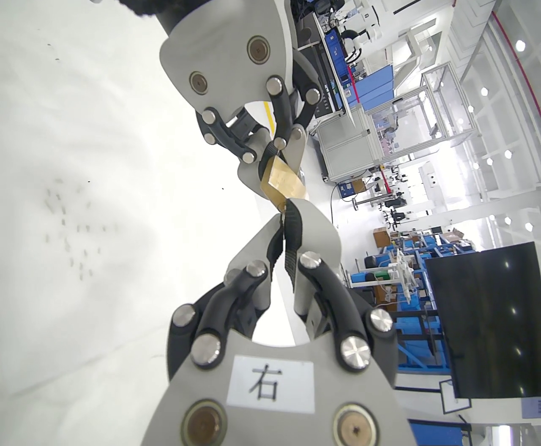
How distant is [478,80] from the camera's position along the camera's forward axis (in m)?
4.42

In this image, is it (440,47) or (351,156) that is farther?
(440,47)

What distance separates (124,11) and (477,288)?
2.52 m

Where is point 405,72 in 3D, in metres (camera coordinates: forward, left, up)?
(4.935, -3.284, 3.546)

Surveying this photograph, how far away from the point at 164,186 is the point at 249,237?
20.9 cm

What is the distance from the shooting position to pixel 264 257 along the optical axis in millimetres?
95

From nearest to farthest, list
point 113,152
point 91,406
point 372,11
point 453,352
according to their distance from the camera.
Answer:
point 91,406
point 113,152
point 453,352
point 372,11

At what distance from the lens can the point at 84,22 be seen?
0.877 ft

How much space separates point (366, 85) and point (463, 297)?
4601mm

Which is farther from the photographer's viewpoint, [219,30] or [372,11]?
[372,11]

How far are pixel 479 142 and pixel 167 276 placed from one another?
278.89 inches

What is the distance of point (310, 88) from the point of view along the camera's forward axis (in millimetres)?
112

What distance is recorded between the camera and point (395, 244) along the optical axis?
528.1 cm

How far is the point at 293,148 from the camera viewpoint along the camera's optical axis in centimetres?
13.6

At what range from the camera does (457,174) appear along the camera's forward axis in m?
5.10

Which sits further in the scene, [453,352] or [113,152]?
[453,352]

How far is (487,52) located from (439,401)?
6447 mm

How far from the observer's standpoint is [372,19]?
3004 mm

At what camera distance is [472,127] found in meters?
2.44

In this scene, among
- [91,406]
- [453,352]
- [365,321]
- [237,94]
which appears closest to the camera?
[365,321]

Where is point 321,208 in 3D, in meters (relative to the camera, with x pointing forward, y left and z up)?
(2.986, -0.675, 0.052)

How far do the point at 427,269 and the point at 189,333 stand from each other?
2195 millimetres

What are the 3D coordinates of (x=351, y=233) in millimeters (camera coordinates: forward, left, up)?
(3899, -1474, -413)
